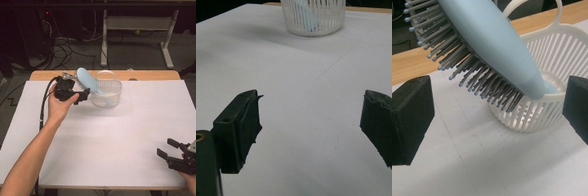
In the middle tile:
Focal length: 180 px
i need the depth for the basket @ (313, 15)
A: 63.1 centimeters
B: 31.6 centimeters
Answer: B
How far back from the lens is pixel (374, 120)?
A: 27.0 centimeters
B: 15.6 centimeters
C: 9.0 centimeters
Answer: C
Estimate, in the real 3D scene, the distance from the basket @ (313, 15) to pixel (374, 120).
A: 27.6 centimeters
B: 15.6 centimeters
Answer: A
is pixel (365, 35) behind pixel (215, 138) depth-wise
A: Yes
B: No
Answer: A
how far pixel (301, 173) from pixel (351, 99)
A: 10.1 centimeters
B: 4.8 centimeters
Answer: A
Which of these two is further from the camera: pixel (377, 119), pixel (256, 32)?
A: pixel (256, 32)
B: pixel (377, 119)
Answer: A
